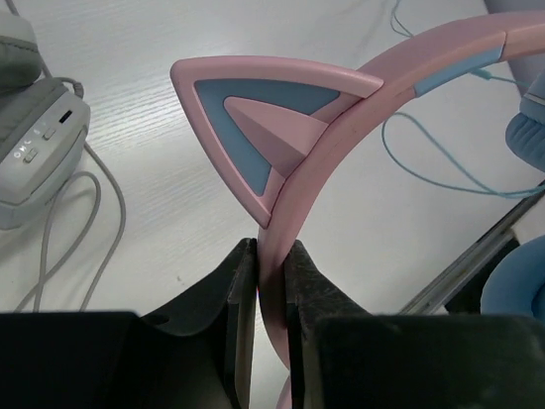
Need depth of the surface at [98, 50] from the camera.
A: 18 centimetres
B: 38 centimetres

B

Which one is deeper in the image, the surface at [48, 249] or the surface at [287, 286]?
A: the surface at [287, 286]
B: the surface at [48, 249]

B

Depth-wise, which is further back, the surface at [482, 235] or the surface at [217, 408]?
A: the surface at [217, 408]
B: the surface at [482, 235]

B

Is the separation between the surface at [307, 97] and the camera under 5 centimetres?
A: No
B: Yes

A

distance from camera to the surface at [377, 176]?
A: 81 centimetres
B: 33 centimetres
C: 51 centimetres

C

